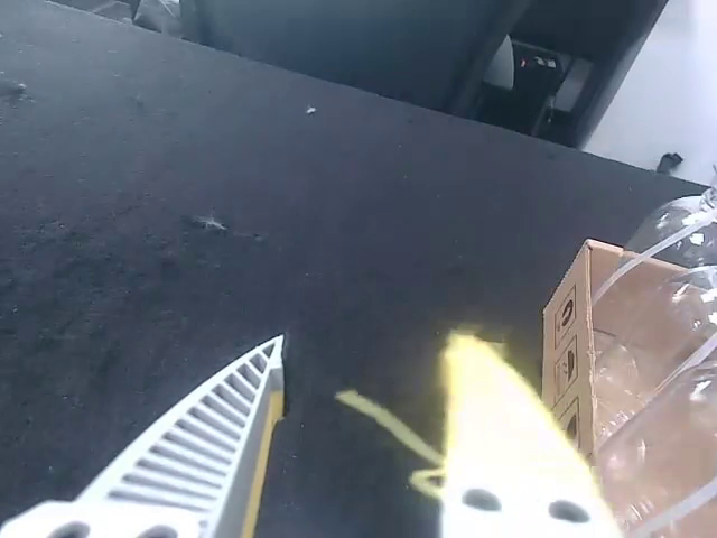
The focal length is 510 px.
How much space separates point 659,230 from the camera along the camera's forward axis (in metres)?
0.180

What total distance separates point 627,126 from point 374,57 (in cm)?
118.7

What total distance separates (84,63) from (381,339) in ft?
1.125

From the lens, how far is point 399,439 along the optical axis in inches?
8.51

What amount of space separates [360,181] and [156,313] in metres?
0.166

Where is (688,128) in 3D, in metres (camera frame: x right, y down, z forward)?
(0.969, -0.382, 1.448)

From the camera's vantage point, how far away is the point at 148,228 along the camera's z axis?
0.288 m

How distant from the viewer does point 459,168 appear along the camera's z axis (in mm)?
379

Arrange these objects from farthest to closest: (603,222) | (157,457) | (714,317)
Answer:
(603,222), (714,317), (157,457)

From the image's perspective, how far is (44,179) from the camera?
30.6 centimetres

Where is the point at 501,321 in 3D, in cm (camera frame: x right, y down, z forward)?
(8.3, 3.1, 27.4)

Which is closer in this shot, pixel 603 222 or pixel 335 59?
pixel 603 222

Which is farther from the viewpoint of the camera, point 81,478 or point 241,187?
point 241,187

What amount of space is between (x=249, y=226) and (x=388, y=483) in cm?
16.4

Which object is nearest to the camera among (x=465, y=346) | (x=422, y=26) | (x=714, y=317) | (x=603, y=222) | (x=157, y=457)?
(x=157, y=457)

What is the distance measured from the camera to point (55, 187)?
0.990 ft

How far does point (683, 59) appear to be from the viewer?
1.368 metres

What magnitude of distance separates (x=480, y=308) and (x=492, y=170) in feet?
0.475

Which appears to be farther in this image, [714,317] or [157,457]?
[714,317]

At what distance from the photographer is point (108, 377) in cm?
21.9

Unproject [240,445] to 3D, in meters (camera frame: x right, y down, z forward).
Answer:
(-0.016, 0.028, 0.080)

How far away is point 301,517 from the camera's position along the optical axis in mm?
188

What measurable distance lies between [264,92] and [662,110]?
144.9cm
